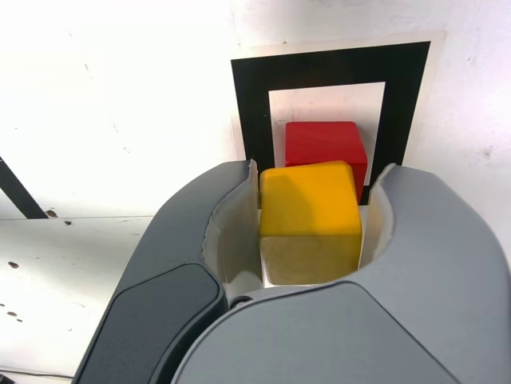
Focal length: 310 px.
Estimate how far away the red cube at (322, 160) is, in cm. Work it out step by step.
True size ≈ 3.9 cm
Endpoints: (285, 160), (366, 160)
Size in pixels = 366 - 285 = 81 px
Depth = focal length * true size / size in pixels = 310 * 3.9 / 81 = 14.9 cm
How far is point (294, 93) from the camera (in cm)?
16.9
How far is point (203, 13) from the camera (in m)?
0.146
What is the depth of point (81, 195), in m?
0.231
